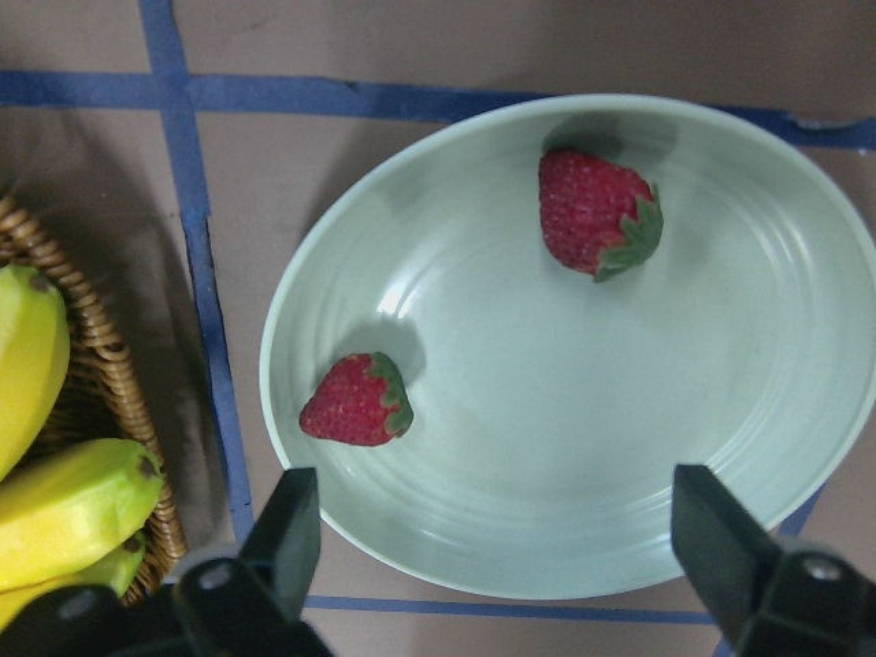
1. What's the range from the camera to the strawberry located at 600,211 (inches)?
Approximately 6.5 inches.
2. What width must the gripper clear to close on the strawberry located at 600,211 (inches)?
Approximately 1.2 inches.
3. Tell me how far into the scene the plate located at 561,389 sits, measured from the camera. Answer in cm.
About 22.6 centimetres from the camera.
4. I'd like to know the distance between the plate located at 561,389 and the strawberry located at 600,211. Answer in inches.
roughly 3.1 inches
